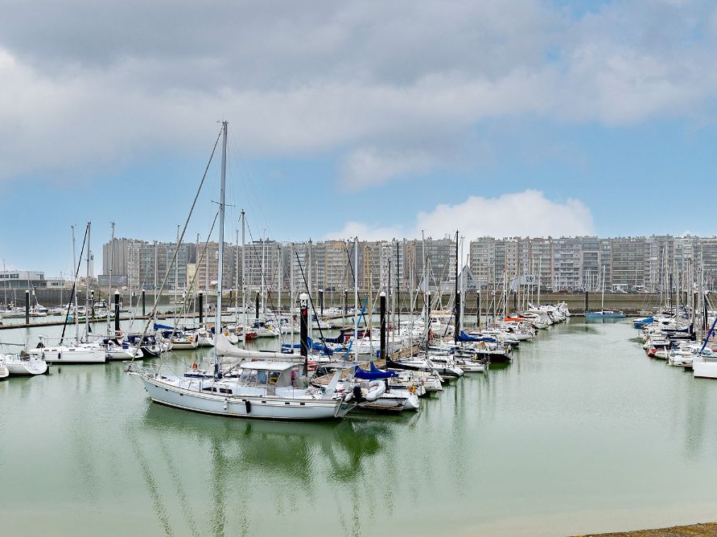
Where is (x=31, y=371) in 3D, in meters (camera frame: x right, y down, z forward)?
(-16.90, 5.39, 33.33)

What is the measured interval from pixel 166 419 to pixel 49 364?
18414mm

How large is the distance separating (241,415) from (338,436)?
12.3 ft

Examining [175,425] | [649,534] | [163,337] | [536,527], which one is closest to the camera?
[649,534]

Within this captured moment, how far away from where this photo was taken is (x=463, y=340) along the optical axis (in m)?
43.7

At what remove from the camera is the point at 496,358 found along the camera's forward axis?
41.0m

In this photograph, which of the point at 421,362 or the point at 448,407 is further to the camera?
the point at 421,362

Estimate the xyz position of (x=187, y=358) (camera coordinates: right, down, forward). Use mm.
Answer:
(-11427, 6025, 43356)

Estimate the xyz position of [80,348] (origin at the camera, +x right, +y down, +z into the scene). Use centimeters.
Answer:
(-1641, 478, 3825)

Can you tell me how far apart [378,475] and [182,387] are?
9.90m

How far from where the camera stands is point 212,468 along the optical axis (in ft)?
56.4

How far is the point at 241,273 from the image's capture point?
41.8 metres

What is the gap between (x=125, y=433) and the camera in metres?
20.9

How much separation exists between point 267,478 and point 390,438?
18.8ft

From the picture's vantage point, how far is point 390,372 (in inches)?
1146

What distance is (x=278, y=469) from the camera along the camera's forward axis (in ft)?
56.8

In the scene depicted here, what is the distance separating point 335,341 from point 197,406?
981 inches

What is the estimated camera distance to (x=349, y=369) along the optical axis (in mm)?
25981

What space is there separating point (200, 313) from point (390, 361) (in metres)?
35.1

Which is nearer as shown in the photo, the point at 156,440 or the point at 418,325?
the point at 156,440

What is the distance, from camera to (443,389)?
3077 cm

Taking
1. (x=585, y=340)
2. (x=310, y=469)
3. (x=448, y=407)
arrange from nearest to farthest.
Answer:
(x=310, y=469) < (x=448, y=407) < (x=585, y=340)
